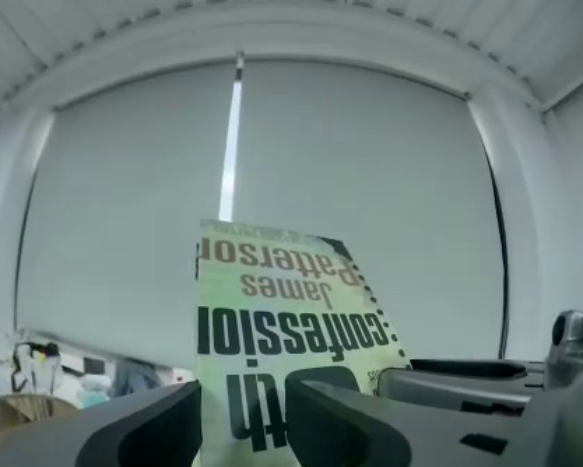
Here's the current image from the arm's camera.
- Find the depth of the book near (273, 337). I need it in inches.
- 4.6 inches
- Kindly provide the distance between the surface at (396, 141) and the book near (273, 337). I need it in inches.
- 52.7 inches
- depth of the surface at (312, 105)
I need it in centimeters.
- 117.3 centimeters
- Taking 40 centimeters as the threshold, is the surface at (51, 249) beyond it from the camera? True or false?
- true
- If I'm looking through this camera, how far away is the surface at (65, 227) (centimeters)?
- 88.2 centimeters
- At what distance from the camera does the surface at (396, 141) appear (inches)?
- 45.8 inches
